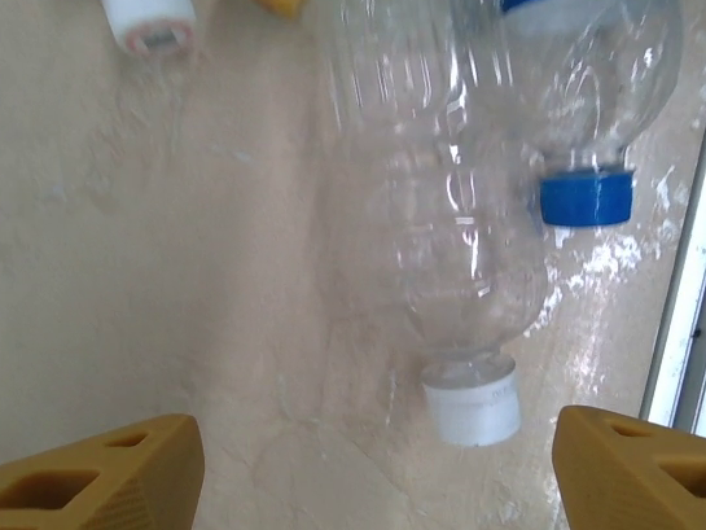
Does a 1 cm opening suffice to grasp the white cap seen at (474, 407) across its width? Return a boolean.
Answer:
false
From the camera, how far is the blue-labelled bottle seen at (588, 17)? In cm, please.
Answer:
15.1
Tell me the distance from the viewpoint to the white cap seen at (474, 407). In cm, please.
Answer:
16.1
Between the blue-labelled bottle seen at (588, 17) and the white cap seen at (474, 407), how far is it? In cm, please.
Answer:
12.5
